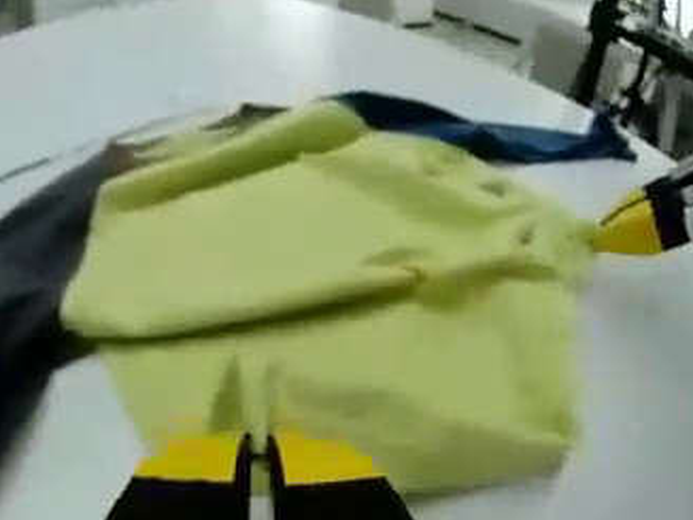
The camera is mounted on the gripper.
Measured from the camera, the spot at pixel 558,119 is 49.1 cm away.
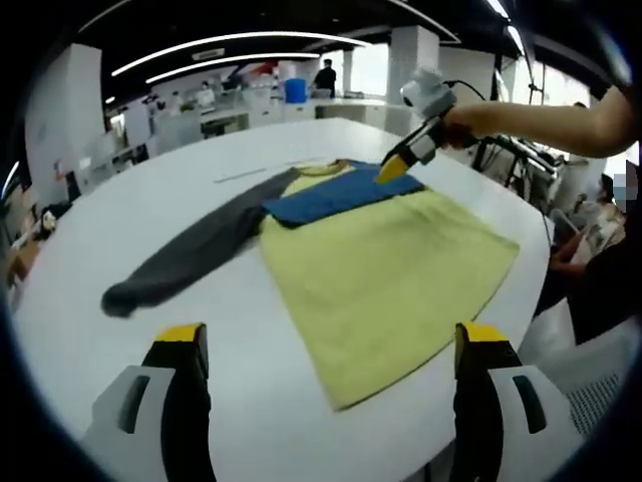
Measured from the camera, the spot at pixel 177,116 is 124.2 cm away.
